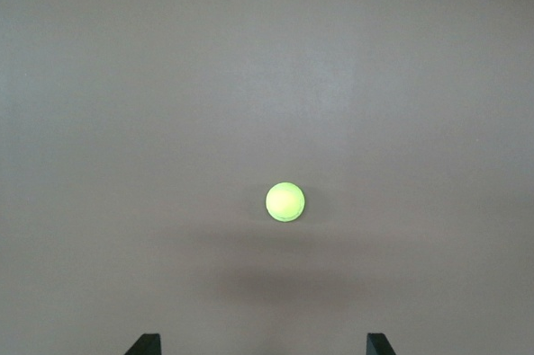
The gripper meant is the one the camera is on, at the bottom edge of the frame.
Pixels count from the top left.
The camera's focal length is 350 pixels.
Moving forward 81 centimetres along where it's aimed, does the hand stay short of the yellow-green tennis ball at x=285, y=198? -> Nope
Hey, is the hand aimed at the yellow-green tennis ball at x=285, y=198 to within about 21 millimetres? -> Nope
